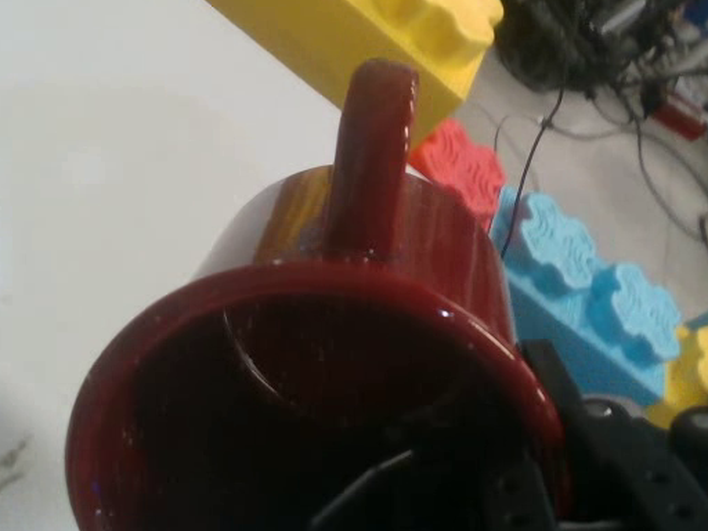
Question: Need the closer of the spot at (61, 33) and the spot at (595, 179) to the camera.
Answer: spot at (61, 33)

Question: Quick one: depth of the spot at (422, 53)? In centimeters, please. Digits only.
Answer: 85.5

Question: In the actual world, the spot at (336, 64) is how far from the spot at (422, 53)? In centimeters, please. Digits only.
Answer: 9.0

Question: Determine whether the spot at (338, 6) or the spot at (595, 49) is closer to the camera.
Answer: spot at (338, 6)

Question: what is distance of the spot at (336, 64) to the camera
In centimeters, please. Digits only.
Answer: 87.0

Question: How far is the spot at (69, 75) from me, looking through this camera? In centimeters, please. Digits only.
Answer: 44.8

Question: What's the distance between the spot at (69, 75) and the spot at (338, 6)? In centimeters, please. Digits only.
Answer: 43.2

